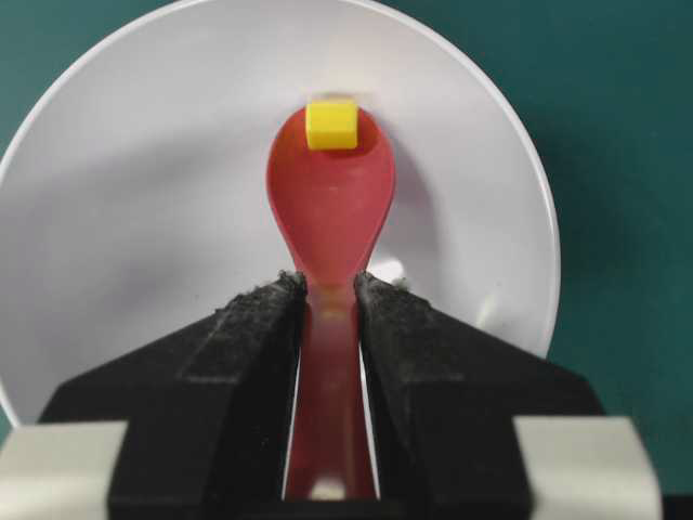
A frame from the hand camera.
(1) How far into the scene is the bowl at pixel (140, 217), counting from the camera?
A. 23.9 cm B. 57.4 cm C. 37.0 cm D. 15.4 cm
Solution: A.
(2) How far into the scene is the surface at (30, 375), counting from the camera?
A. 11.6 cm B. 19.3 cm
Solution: B.
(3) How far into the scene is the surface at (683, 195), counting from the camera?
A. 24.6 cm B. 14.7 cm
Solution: A.
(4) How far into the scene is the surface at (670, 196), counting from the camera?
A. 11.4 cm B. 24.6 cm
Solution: B.
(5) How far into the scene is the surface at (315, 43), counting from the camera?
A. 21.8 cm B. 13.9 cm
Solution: A.
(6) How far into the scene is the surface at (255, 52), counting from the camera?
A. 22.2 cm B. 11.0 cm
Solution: A.
